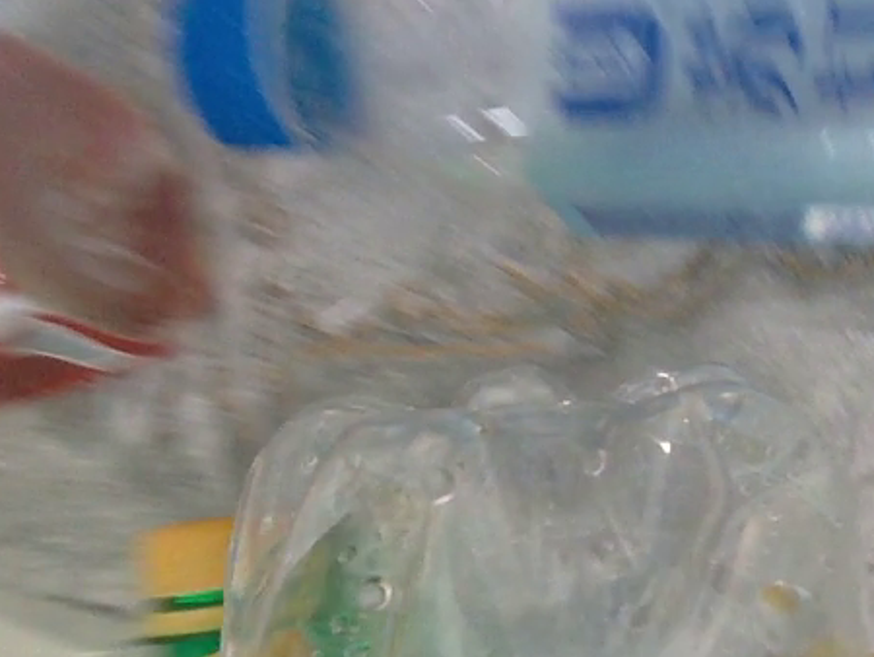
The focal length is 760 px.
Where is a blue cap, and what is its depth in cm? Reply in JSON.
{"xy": [259, 57], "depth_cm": 12.1}
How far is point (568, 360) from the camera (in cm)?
15.2
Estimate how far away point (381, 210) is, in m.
0.16
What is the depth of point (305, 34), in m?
0.13
